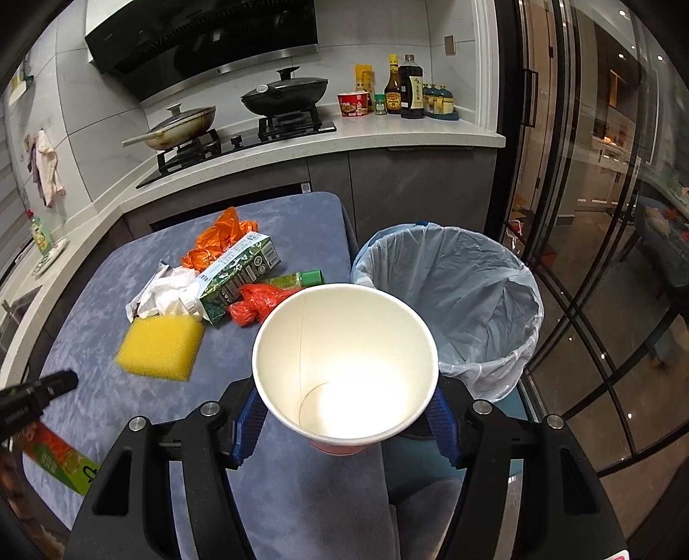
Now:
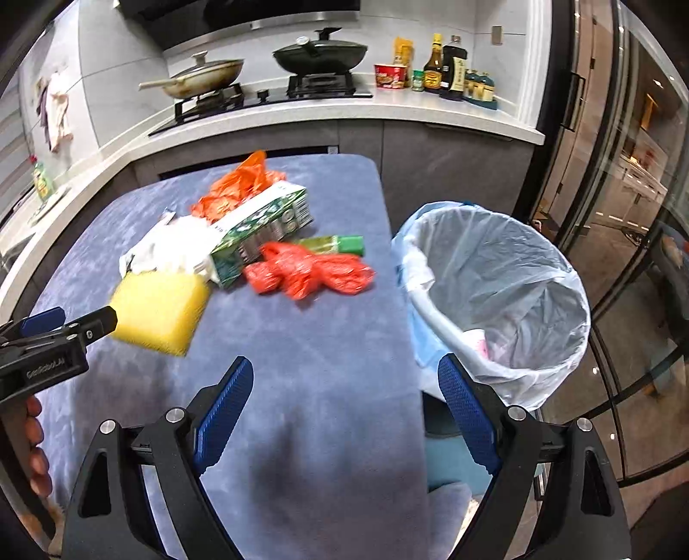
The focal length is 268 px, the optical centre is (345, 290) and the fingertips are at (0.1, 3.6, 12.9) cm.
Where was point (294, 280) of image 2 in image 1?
[266, 313]
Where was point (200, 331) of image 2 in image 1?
[199, 360]
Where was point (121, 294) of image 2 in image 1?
[132, 337]
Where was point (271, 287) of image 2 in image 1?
[250, 321]
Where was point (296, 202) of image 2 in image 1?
[263, 249]
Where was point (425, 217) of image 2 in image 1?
[377, 243]
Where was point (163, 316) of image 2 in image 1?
[169, 351]
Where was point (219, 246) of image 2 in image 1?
[206, 292]
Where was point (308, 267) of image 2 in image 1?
[275, 302]
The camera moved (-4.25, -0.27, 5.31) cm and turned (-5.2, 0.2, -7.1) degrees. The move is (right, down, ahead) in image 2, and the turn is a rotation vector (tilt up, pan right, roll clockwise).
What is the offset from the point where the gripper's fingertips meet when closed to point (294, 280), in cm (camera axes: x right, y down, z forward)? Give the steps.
Same point in image 1: (266, 313)
Lens distortion: too large to triangulate
Estimated depth ≈ 21.5 cm
Right of the camera = (x − centre x) × depth / focal length = (294 − 345) × 21.5 / 268 = -4.1 cm
Down from the camera = (y − centre y) × depth / focal length = (280 − 290) × 21.5 / 268 = -0.8 cm
From the fingertips = (right, down, depth) − fingertips = (-4.1, -0.8, 21.5) − (0.1, 3.6, 12.9) = (-4.2, -4.4, 8.6) cm
If I closed now, would that point be between the fingertips? no
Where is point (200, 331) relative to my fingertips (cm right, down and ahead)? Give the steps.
Same point in image 1: (199, 360)
Lens distortion: too large to triangulate
Estimated depth ≈ 21.5 cm
Right of the camera ≈ -13.1 cm
Down from the camera ≈ 3.7 cm
From the fingertips = (right, down, depth) − fingertips = (-13.1, 3.7, 21.5) − (0.1, 3.6, 12.9) = (-13.2, 0.1, 8.6) cm
If I closed now, would that point be between the fingertips? no
